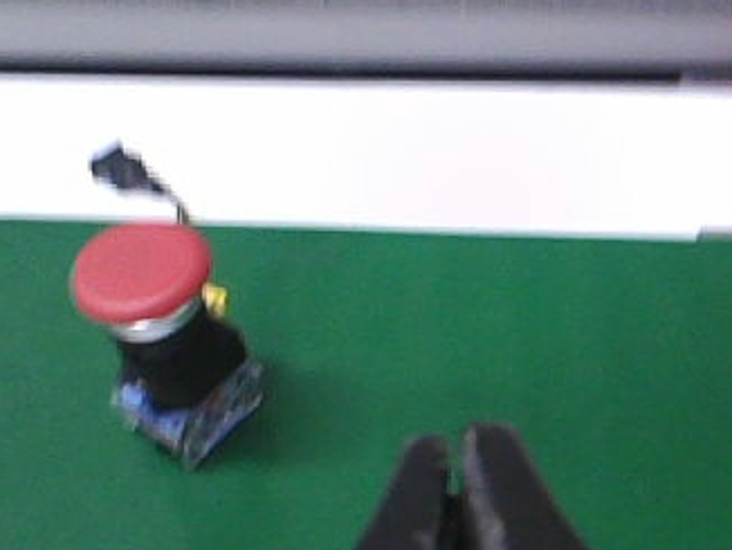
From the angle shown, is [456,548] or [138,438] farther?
[138,438]

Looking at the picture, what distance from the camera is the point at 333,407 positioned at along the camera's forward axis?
0.36 metres

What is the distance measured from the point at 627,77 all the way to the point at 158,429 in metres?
0.33

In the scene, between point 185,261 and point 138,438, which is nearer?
point 185,261

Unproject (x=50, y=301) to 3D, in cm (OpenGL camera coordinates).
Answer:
(-11.3, -0.9, -41.2)

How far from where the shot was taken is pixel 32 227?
439 millimetres

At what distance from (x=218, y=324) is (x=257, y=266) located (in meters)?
0.07

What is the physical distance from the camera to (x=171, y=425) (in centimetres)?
34.4

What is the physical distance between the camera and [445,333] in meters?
0.38

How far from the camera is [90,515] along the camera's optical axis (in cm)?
35.0

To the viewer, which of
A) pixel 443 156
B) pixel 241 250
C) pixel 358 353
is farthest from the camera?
pixel 443 156

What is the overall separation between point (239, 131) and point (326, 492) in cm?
26.2

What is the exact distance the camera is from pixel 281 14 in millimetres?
576

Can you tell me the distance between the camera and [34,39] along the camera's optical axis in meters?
0.63

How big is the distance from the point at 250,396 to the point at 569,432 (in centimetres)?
10.3

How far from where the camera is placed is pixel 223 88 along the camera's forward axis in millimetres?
583

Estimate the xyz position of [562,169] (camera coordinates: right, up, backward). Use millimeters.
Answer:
(93, 50, -514)

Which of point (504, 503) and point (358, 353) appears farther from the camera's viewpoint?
point (358, 353)

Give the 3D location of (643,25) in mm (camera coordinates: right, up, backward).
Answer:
(138, 124, -534)

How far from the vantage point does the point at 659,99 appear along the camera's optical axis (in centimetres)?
54.3

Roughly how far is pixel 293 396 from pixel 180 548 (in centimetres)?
6.0

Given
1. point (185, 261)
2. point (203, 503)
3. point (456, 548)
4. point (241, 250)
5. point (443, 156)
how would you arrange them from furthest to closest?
point (443, 156) → point (241, 250) → point (203, 503) → point (185, 261) → point (456, 548)

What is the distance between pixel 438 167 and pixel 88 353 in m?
0.20
